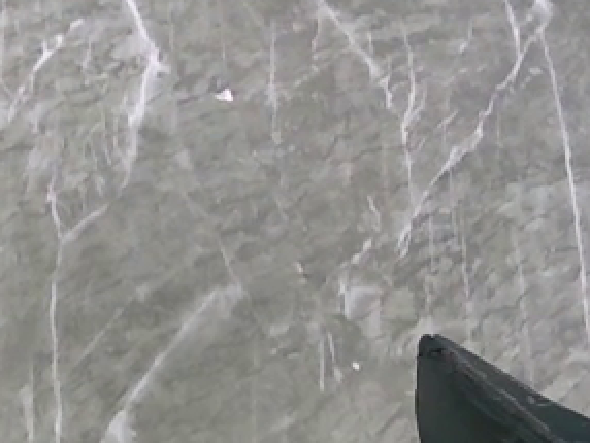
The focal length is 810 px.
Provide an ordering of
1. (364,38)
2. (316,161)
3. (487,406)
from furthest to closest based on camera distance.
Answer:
(364,38), (316,161), (487,406)

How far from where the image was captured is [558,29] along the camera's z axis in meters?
0.535

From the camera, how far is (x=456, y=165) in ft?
1.540

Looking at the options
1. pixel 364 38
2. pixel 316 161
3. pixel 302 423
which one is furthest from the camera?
pixel 364 38

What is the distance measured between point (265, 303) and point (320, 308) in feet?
0.096

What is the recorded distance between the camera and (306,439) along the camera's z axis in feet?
1.250

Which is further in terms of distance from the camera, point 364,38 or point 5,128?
point 364,38

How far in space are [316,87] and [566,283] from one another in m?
0.177

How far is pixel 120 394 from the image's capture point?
0.360m

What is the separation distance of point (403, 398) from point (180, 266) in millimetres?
129

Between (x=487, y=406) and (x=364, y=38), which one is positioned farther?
(x=364, y=38)

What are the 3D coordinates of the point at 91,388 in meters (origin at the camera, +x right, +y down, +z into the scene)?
(-0.092, 0.076, 0.357)

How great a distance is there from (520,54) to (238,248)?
0.233 metres

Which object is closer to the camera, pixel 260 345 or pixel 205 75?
pixel 260 345

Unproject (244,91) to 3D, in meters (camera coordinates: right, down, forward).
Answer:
(-0.028, -0.070, 0.442)

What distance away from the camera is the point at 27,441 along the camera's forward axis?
13.36 inches

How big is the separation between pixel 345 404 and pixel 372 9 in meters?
0.238

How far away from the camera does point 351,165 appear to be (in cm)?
44.7

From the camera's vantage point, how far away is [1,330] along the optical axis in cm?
35.3

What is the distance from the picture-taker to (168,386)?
368 mm

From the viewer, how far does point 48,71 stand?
0.408 metres

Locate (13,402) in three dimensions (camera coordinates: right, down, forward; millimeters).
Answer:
(-124, 80, 343)

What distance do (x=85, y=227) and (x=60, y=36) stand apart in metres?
0.108
